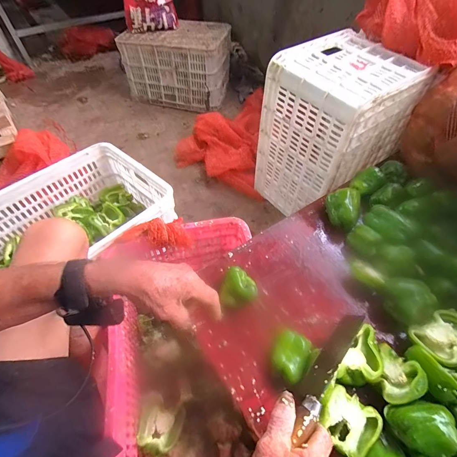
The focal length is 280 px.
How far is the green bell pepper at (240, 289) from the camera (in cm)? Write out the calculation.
Edges: (236, 265), (236, 308)
Physical span ≈ 8.3 cm
Span in the image = 308 - 265 = 43 px
Depth = focal length × physical span / span in the image = 280 × 8.3 / 43 = 54.0 cm
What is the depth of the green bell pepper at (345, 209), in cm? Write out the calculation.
Edges: (345, 187), (345, 232)
Physical span ≈ 10.8 cm
Span in the image = 232 - 187 = 45 px
Depth = focal length × physical span / span in the image = 280 × 10.8 / 45 = 67.2 cm
